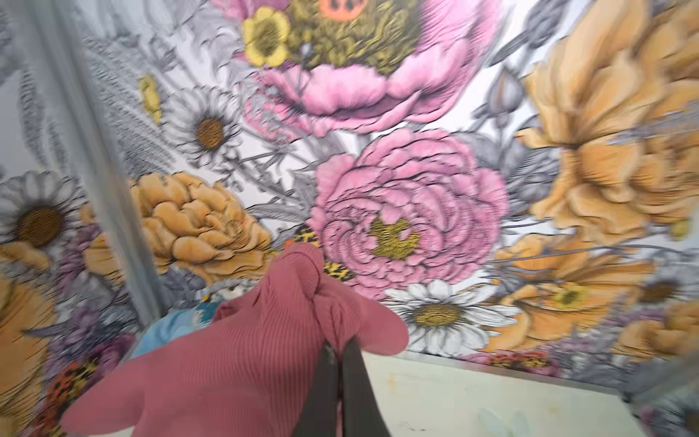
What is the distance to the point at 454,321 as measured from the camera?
0.555 metres

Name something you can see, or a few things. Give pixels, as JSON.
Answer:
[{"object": "cloth", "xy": [246, 359]}]

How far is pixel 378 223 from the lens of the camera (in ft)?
1.436

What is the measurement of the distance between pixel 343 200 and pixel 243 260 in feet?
0.835

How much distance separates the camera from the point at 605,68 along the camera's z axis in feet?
1.008

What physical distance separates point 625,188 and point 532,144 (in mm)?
164

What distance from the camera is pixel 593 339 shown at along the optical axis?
548 millimetres

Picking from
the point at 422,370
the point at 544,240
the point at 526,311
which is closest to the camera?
the point at 544,240

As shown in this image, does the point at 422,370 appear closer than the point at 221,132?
No

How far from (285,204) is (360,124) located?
0.598 ft

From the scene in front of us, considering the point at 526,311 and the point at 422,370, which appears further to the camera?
the point at 422,370

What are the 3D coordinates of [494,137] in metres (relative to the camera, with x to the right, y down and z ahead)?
(0.220, -0.098, 0.354)

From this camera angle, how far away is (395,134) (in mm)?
366

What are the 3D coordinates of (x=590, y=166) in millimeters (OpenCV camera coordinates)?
(362, -59, 357)

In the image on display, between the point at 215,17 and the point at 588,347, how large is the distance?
0.937m

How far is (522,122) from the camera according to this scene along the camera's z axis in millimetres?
343

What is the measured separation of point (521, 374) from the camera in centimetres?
61.0

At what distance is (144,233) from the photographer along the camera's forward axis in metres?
0.488
